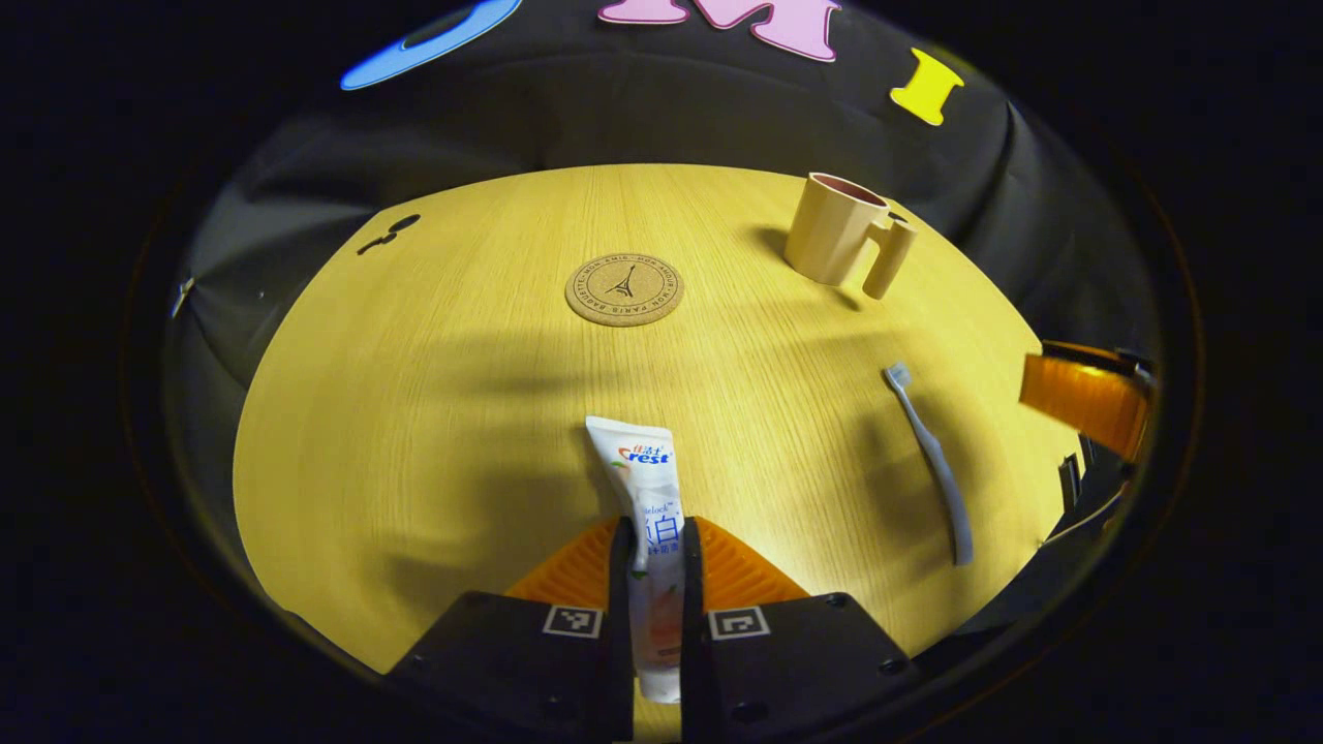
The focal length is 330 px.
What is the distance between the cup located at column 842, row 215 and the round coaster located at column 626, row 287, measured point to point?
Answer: roughly 19.2 cm
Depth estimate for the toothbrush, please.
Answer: roughly 21.5 cm
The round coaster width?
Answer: roughly 9.1 cm
